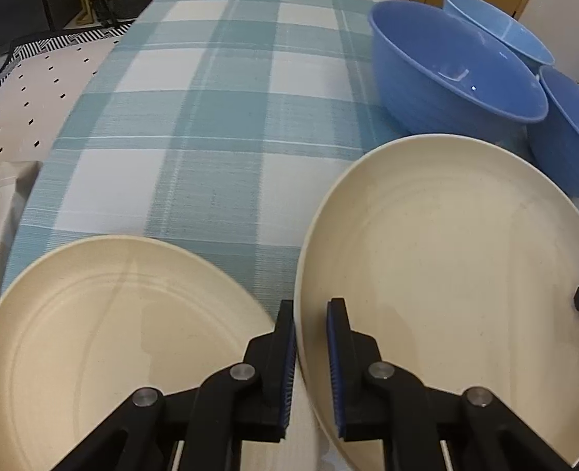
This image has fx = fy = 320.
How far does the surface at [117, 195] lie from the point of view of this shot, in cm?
~23.3 centimetres.
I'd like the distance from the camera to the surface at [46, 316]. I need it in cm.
~16.7 centimetres.
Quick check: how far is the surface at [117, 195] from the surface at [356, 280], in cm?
~19.8 centimetres.
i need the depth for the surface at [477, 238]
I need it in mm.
~185 millimetres.
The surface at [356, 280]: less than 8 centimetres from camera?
No.
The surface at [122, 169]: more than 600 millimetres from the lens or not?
No.
